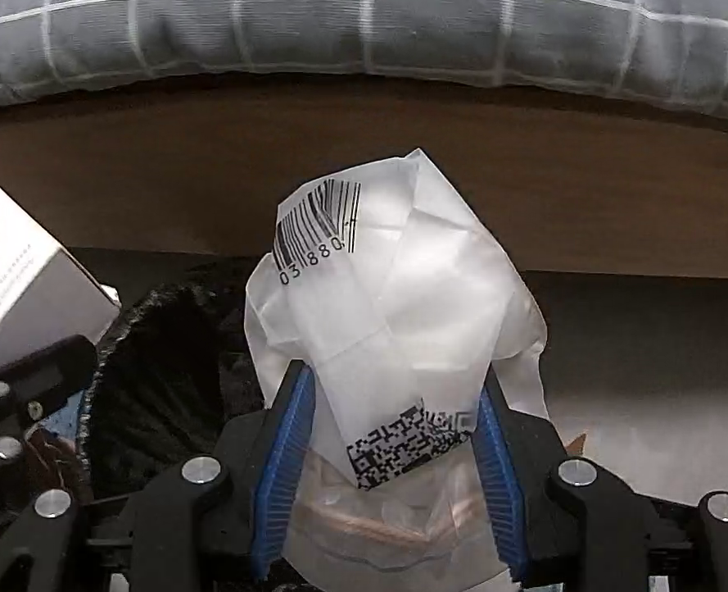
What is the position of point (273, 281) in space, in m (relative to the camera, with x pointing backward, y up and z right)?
(-0.115, 0.003, -0.021)

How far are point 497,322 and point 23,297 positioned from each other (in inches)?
5.03

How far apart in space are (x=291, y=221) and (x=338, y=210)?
0.037 feet

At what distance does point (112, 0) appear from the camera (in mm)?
163

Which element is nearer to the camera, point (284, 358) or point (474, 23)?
point (284, 358)

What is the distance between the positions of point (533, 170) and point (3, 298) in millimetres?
242

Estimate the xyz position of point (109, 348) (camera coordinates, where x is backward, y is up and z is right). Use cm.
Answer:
(-36.1, -4.4, -20.0)

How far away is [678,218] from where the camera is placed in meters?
0.267

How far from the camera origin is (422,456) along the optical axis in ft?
0.334

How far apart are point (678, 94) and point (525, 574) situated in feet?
0.608

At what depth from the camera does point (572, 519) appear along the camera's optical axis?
6.9 cm

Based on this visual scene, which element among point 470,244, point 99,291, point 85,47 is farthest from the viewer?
point 85,47

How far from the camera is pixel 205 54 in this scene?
0.178 m

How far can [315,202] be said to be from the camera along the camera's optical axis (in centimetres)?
10.8

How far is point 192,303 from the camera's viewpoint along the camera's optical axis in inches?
14.96

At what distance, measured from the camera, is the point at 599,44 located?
5.99 inches

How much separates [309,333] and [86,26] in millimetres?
173

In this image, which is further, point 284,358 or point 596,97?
point 596,97

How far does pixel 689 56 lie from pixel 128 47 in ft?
0.741

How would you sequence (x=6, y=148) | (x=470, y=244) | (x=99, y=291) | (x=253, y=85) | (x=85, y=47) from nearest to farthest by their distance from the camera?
(x=470, y=244) → (x=99, y=291) → (x=85, y=47) → (x=253, y=85) → (x=6, y=148)

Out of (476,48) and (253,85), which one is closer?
(476,48)

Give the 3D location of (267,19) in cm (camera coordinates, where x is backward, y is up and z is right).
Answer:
(-16.3, 10.0, -3.7)

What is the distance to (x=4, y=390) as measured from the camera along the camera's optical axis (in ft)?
0.338
